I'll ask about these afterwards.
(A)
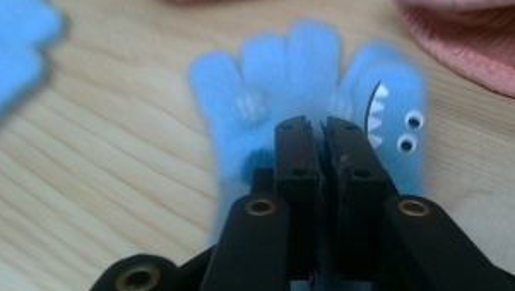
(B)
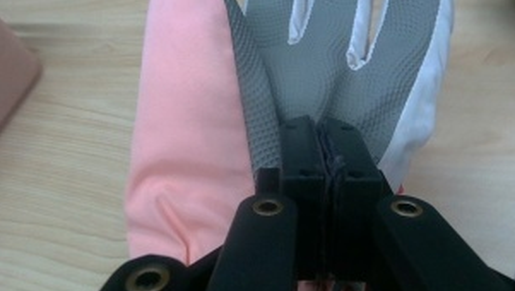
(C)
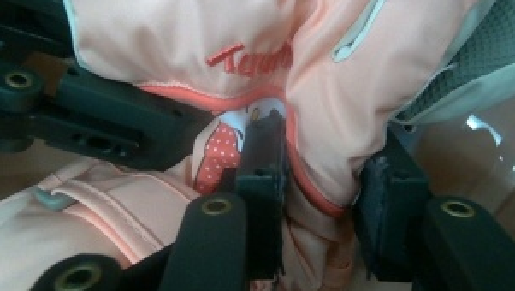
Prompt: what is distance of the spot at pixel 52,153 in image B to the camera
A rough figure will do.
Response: 28 cm

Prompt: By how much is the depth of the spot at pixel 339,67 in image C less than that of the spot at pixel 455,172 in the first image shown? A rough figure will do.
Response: 4 cm

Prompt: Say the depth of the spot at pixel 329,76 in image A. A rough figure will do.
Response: 13 cm

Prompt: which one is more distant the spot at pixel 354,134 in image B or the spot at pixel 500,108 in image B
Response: the spot at pixel 500,108 in image B

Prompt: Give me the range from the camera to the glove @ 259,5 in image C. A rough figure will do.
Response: 8 cm

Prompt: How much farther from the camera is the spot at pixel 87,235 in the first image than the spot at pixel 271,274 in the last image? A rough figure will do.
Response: 5 cm

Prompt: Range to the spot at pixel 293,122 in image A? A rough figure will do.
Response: 10 cm

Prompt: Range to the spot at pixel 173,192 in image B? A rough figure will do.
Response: 14 cm

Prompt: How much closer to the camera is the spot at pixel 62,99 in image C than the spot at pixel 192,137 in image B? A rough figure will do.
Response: 4 cm

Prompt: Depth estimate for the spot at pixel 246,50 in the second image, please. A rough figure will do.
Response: 12 cm

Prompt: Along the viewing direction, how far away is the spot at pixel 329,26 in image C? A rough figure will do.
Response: 7 cm

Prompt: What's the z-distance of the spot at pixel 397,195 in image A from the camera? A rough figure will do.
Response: 7 cm

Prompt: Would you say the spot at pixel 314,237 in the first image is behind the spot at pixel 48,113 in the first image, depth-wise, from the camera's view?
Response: nope

